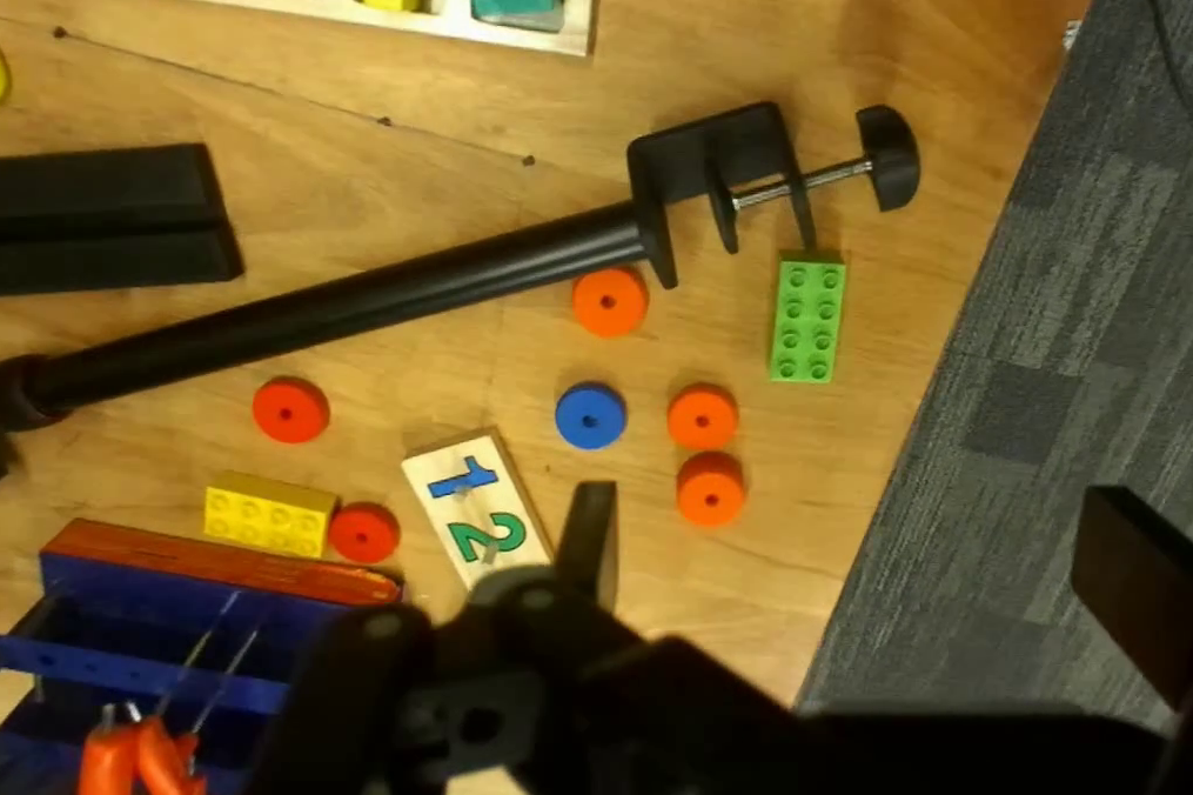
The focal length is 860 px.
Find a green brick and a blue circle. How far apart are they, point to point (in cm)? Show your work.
Green brick: at (808, 318), depth ≈ 42.1 cm
Blue circle: at (591, 408), depth ≈ 45.5 cm
Difference in the image plane ≈ 11.8 cm
Depth difference = 45.5 - 42.1 = 3.4 cm
Total distance = √(difference in the image plane² + depth difference²) = √(11.8² + 3.4²) = 12.3 cm
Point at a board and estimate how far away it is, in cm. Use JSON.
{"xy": [476, 506], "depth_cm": 48.6}
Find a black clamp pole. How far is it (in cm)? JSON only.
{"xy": [344, 307], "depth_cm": 39.7}
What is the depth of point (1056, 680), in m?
1.675
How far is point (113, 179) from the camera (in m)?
0.399
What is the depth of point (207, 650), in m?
0.486
